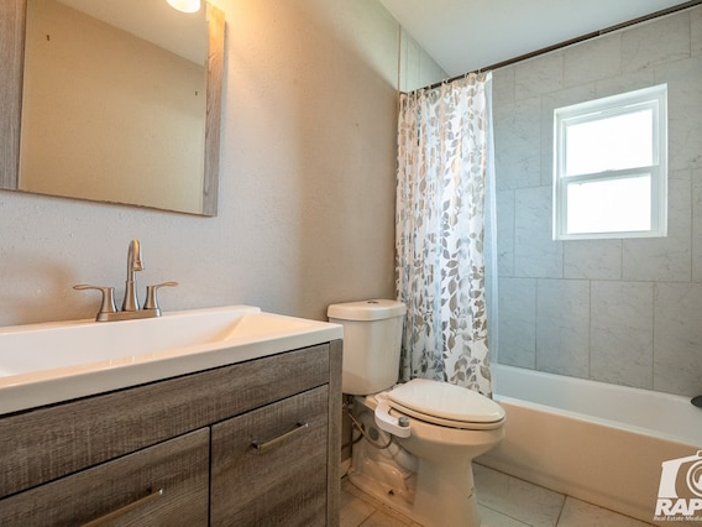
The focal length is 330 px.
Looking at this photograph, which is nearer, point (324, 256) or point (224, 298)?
point (224, 298)

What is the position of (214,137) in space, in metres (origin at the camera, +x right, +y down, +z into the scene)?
(-0.46, -0.42, 1.13)

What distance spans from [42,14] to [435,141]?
1.52 m

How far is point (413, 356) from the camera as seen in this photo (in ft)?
5.86

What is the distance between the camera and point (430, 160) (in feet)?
5.80

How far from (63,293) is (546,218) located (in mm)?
2462

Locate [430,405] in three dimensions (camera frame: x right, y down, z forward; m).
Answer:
(0.31, 0.54, 1.26)

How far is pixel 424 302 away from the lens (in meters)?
1.76

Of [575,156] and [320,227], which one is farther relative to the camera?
[575,156]

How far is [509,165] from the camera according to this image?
2.32m

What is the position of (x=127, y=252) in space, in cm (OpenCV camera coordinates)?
(-63, -3, 97)

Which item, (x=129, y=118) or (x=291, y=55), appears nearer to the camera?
(x=129, y=118)

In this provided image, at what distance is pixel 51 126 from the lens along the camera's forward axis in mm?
854

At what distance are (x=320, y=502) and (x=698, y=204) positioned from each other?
2.32 meters

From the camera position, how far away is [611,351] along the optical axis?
195cm

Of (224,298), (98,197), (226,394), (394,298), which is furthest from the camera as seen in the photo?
(394,298)

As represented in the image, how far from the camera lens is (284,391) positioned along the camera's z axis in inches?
30.5

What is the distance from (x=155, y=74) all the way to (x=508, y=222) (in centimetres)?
218

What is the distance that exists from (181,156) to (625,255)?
2357 mm

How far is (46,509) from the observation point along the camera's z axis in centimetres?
48

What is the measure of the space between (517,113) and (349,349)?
6.74 feet

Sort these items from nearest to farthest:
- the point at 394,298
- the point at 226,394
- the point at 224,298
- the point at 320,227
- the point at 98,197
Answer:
the point at 226,394 < the point at 98,197 < the point at 224,298 < the point at 320,227 < the point at 394,298

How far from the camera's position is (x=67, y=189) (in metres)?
0.87
